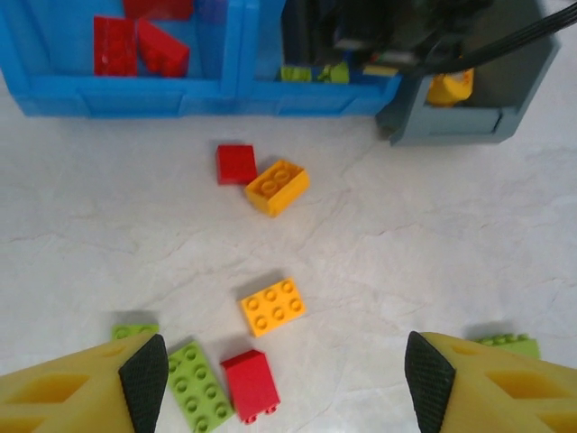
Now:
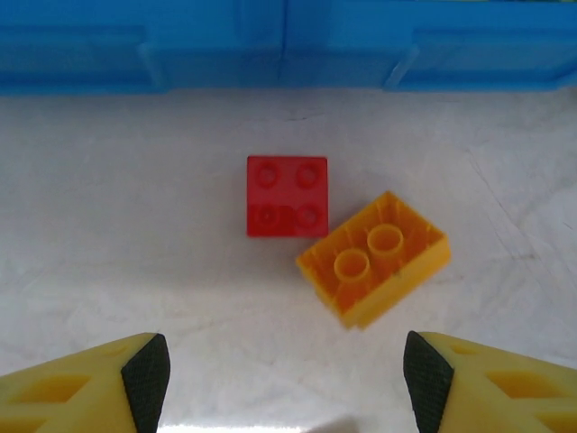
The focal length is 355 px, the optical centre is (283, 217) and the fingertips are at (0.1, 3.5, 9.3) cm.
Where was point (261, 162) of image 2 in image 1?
[224, 148]
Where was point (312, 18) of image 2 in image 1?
[245, 88]
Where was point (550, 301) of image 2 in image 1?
[360, 210]
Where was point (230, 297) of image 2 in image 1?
[213, 215]
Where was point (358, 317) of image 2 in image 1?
[272, 207]
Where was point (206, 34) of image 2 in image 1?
[208, 92]
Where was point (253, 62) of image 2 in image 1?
[223, 104]
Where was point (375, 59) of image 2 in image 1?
[268, 103]
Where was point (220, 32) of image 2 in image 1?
[213, 91]
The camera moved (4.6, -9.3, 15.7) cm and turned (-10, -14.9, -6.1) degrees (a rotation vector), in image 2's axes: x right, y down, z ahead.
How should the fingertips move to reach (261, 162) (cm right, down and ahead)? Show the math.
Same point in image 1: (224, 148)
Lens distortion: small
Corrected for the turn = (224, 148) rotated by (10, 14.9, 6.1) degrees = (328, 80)
Parallax in y = 80 - 162 = -82 px
Pixels from centre = 80 - 217 = -137 px
Depth = (focal length · move down - pixels from centre · move ahead) / parallax = (355 · (-9.3) - (-137) · 15.7) / (-82) = (-3301.5 - (-2150.9)) / (-82) = -1150.6 / (-82) = 14.0 cm
Right of the camera = (x - centre x) · depth / focal length = (261 - 283) · 14.0 / 355 = -0.9 cm
Down from the camera = (y - centre y) · depth / focal length = (162 - 217) · 14.0 / 355 = -2.2 cm
From the fingertips = (right, down, depth) - fingertips = (-0.9, -2.2, 14.0) - (0.1, 3.5, 9.3) = (-1.0, -5.7, 4.7) cm
Would closing now pinch that exact spot? no
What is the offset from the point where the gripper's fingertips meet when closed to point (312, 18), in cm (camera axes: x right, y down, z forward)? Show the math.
Same point in image 1: (245, 88)
Lens distortion: small
Corrected for the turn = (245, 88) rotated by (10, 14.9, 6.1) degrees = (358, 11)
Parallax in x = 358 - 312 = 46 px
Pixels from centre = 358 - 283 = 75 px
Depth = (focal length · move right - pixels from centre · move ahead) / parallax = (355 · 4.6 - 75 · 15.7) / 46 = (1633 - 1177.5) / 46 = 455.5 / 46 = 9.9 cm
Right of the camera = (x - centre x) · depth / focal length = (312 - 283) · 9.9 / 355 = 0.8 cm
Down from the camera = (y - centre y) · depth / focal length = (18 - 217) · 9.9 / 355 = -5.5 cm
From the fingertips = (right, down, depth) - fingertips = (0.8, -5.5, 9.9) - (0.1, 3.5, 9.3) = (0.7, -9.0, 0.6) cm
Would closing now pinch that exact spot? no
